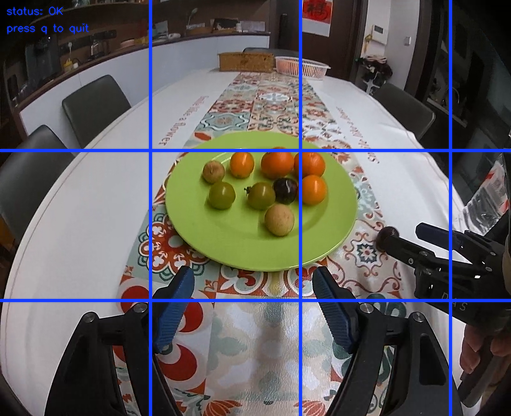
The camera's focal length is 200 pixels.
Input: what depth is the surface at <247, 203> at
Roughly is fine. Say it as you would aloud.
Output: Twenty-one centimetres
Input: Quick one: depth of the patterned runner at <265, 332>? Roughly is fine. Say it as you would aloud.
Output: Fourteen centimetres
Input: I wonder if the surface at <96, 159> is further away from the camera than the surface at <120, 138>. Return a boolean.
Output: False
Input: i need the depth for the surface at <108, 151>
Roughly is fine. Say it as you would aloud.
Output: Thirty centimetres
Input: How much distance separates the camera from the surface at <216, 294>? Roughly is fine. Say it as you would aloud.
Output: Fifteen centimetres
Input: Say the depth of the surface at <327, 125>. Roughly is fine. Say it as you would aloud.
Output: Thirty-six centimetres
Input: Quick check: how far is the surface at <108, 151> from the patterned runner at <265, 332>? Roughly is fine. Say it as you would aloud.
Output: Forty-one centimetres
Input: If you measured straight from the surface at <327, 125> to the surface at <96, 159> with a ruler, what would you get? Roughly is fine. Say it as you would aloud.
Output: Forty-eight centimetres
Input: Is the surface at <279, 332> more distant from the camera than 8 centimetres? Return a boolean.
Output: True
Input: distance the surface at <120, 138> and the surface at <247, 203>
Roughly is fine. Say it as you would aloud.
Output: Thirty-four centimetres
